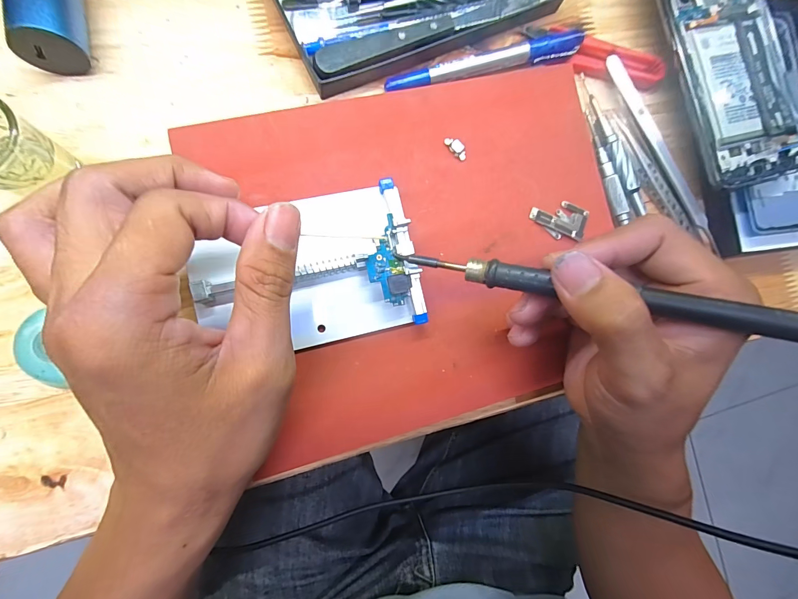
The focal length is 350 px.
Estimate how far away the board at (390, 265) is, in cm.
18.7
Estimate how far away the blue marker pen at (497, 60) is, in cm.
21.1
